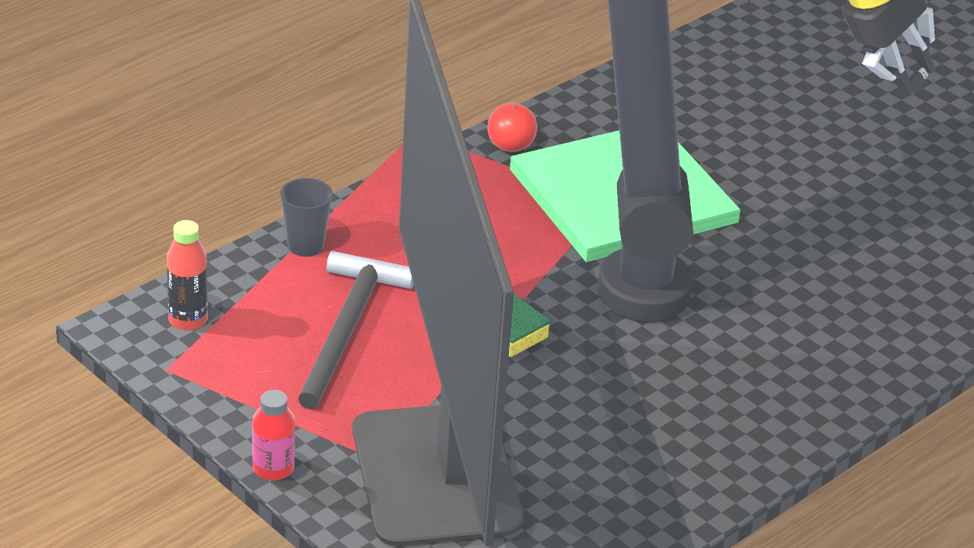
From the hammer at 348,314 to the spot at pixel 207,170 it is 4.6 ft.
Seen from the camera, the cup at 306,215 lies at a depth of 10.0 ft.
The z-distance from the camera to the bottle at 273,437 is 8.9 ft.
The distance between the lens and the hammer at 348,314 is 9.7 ft.
The monitor at 458,332 is at a depth of 8.4 ft.
The spot at pixel 198,288 is farther from the camera than the spot at pixel 495,355 by 1.9 ft.
Of the spot at pixel 207,170 and the spot at pixel 288,190, the one in front from the camera's view is the spot at pixel 288,190.
